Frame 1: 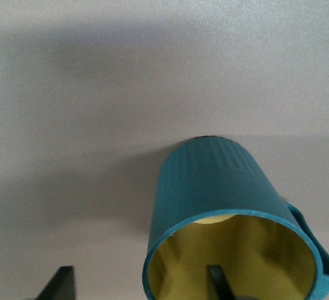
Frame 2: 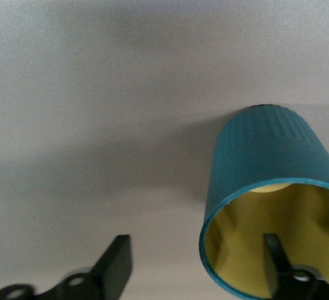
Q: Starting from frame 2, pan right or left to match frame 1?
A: Right
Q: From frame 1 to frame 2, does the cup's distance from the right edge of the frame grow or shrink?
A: Shrink
